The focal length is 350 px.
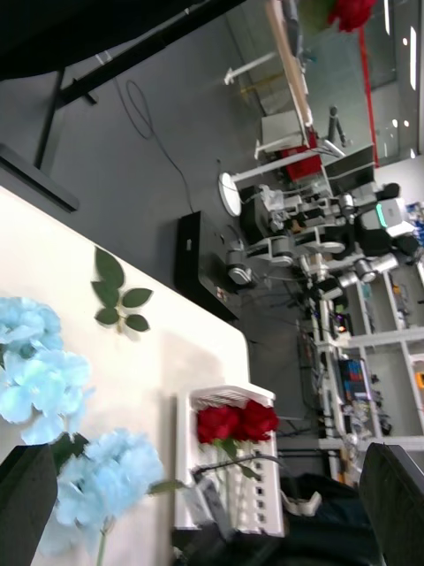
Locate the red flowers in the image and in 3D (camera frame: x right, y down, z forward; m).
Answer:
(237, 420), at (0.055, 0.277, 0.697)

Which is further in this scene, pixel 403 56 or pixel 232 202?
pixel 403 56

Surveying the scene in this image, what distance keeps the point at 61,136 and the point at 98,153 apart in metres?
0.26

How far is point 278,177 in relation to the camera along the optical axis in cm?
600.4

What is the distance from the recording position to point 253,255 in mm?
2463

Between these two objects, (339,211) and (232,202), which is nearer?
(339,211)

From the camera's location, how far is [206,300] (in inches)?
94.77

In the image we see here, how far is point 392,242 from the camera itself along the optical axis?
2.03 metres

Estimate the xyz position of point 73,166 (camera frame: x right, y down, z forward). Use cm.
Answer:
(-64.9, -55.5, 164.1)

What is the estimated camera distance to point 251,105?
565.5cm

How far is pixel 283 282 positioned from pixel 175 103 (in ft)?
8.58

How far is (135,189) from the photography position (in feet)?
6.90

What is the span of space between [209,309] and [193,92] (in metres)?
2.23

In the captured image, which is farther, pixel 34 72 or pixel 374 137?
pixel 374 137

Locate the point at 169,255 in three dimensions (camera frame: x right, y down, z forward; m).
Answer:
(-0.271, -0.186, 2.305)

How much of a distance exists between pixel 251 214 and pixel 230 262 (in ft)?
4.71

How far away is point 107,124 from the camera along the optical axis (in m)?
1.96

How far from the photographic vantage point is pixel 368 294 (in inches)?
234.66
